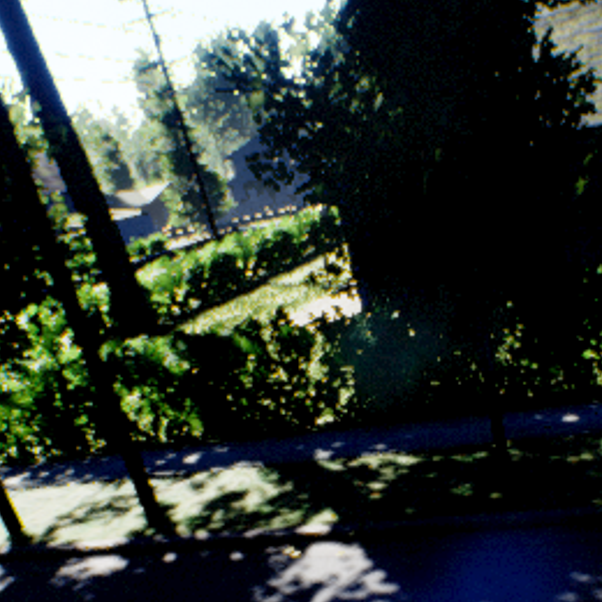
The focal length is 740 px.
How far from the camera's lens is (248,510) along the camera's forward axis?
9312 millimetres

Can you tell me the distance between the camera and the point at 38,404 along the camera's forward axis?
13.5 meters

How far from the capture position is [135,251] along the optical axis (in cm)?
5676

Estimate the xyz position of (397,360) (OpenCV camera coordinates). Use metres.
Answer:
(1.43, 0.91, 10.88)

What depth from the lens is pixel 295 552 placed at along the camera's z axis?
7.83 metres

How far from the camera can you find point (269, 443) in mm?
11740

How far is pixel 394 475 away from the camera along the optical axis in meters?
9.15

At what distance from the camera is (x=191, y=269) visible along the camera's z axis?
30.2m

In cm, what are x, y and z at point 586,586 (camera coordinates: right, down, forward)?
(250, 249, 587)

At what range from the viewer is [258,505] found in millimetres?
9381

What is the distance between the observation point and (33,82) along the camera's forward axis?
15698 millimetres

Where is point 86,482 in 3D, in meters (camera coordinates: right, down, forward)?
(-3.33, 2.97, 12.16)

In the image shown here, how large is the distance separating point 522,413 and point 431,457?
5.49 ft
